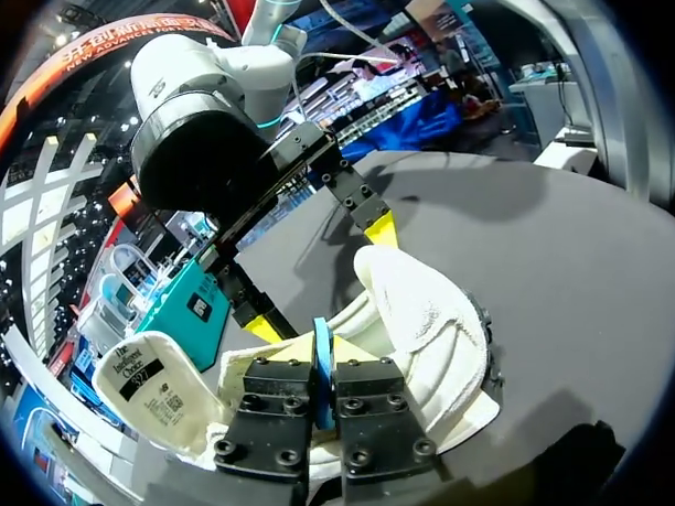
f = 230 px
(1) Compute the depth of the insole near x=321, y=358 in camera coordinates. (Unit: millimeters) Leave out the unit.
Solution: 94
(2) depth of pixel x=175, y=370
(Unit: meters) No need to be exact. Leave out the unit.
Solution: 0.10
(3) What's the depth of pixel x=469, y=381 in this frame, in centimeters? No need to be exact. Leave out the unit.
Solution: 8
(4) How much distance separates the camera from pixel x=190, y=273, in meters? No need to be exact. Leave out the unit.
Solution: 0.45
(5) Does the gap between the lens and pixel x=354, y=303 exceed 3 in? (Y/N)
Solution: Y.
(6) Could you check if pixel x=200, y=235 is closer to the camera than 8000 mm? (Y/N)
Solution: Y.
